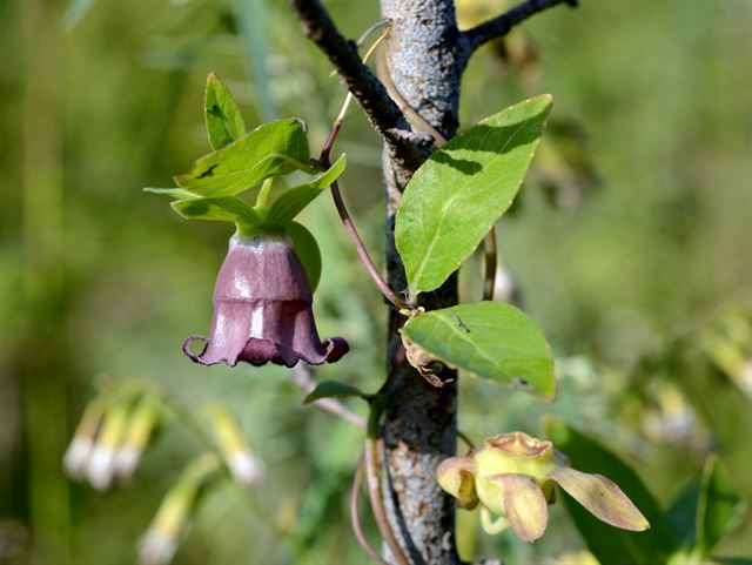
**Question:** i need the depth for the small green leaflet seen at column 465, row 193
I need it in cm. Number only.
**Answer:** 26.1

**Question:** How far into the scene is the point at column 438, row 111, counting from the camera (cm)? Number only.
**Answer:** 28.4

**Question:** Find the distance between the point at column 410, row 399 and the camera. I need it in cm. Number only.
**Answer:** 29.7

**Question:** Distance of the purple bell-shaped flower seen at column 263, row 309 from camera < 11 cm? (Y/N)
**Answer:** N.

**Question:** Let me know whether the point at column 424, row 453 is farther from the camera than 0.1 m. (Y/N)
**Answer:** Y.

